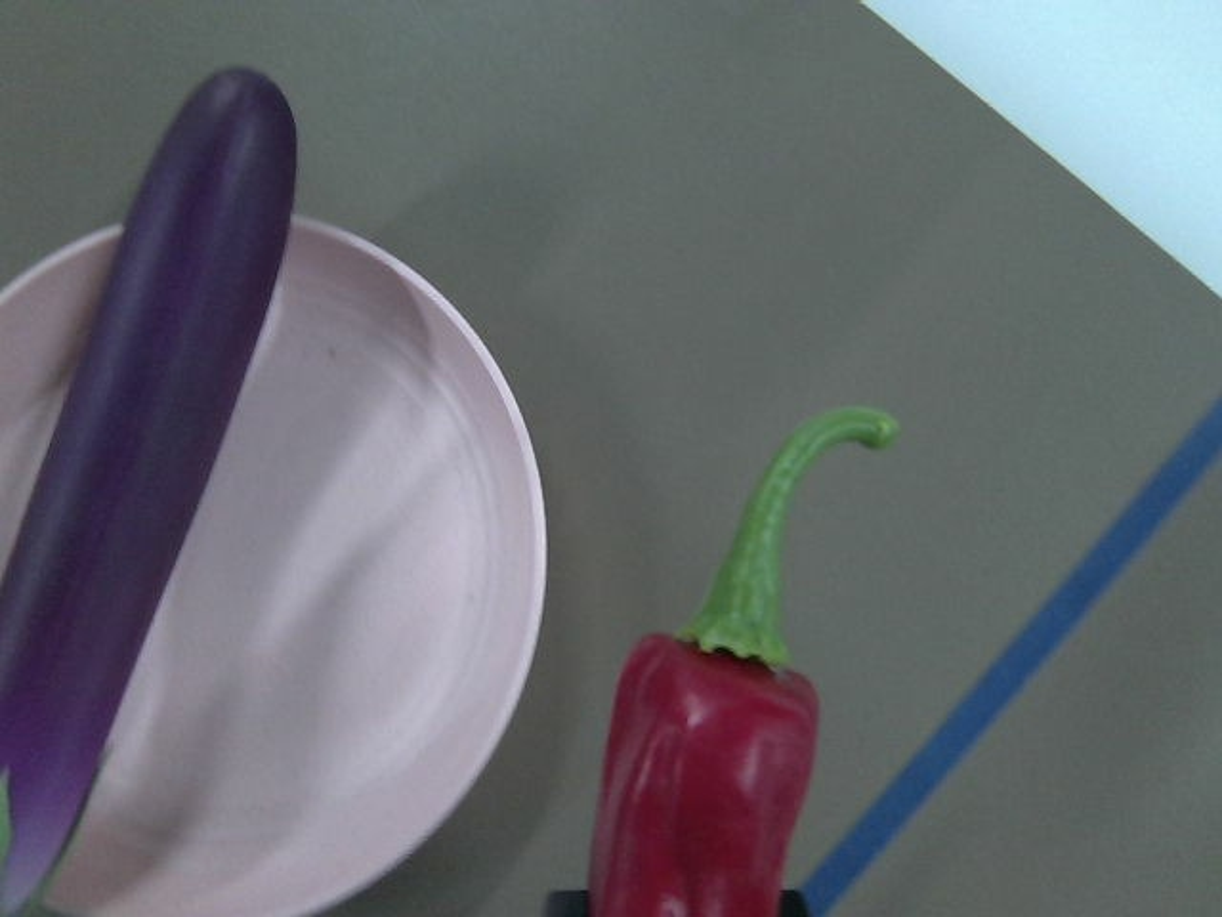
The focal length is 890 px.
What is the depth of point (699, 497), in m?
0.270
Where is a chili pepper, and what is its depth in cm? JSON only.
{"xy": [703, 765], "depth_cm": 11.5}
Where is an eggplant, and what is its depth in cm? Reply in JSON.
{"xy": [163, 421], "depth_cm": 22.6}
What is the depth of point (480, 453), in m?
0.266
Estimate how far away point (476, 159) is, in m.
0.292
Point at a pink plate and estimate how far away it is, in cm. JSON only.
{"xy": [382, 629], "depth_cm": 26.4}
